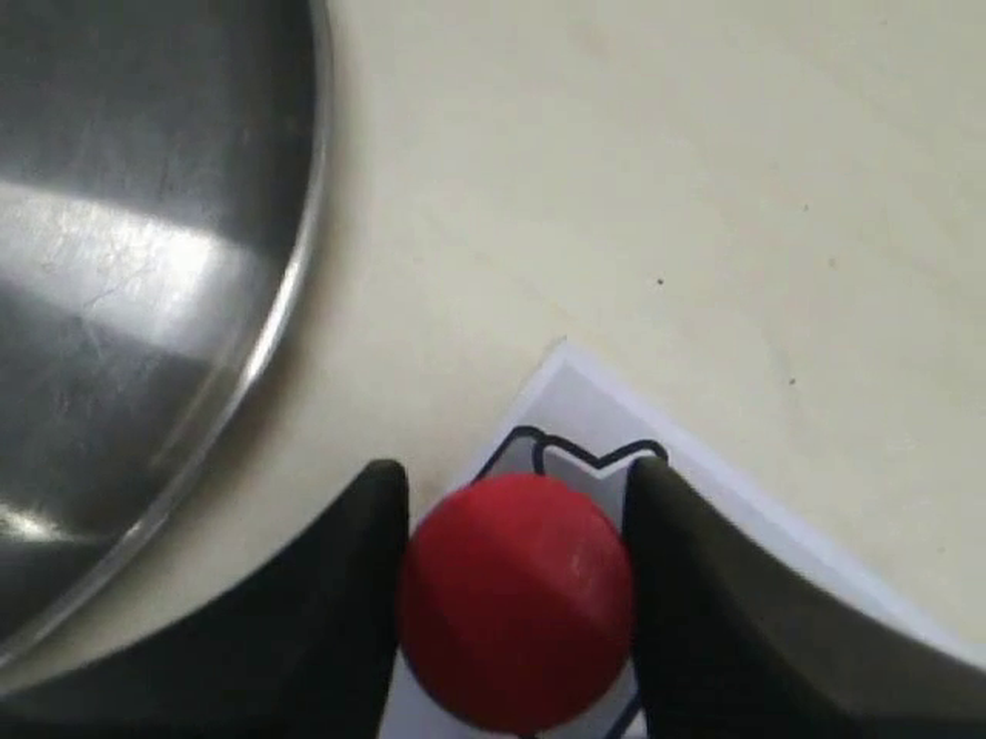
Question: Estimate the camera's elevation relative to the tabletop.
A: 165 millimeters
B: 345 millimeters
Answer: A: 165 millimeters

